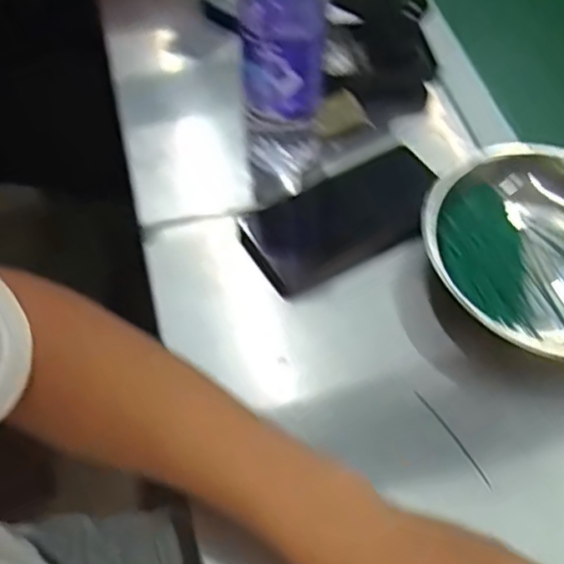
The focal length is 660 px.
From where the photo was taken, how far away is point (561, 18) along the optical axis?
1.215 metres

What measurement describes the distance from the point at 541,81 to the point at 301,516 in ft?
3.826

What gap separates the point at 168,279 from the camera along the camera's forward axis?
51.7cm

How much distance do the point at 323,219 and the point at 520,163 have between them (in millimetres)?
163

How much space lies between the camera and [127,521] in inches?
21.58

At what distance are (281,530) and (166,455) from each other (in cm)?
7.7

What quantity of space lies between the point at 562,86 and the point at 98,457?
3.908ft

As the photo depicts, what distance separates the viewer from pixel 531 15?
48.80 inches

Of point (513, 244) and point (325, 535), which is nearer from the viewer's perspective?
point (325, 535)

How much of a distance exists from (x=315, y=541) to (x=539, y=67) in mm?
1176

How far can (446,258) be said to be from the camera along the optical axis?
493 millimetres

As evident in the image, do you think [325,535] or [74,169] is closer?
[325,535]

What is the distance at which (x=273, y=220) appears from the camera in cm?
52.7

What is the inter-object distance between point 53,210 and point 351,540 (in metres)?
0.739

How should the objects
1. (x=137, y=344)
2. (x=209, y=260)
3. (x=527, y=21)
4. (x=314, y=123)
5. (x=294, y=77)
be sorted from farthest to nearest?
1. (x=527, y=21)
2. (x=314, y=123)
3. (x=209, y=260)
4. (x=294, y=77)
5. (x=137, y=344)

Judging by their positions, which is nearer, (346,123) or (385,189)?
(385,189)

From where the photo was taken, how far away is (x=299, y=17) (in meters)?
0.496

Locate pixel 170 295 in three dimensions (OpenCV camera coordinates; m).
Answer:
(-0.087, 0.011, 0.518)

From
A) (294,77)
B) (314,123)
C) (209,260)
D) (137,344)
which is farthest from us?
(314,123)

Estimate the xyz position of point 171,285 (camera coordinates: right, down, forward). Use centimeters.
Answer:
(-8.6, 0.3, 51.7)

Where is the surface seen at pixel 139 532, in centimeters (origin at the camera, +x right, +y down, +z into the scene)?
(-11.5, 20.3, 53.2)

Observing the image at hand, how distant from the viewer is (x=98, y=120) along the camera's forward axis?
82.8 cm

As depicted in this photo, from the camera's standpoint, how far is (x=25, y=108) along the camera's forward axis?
2.680 feet
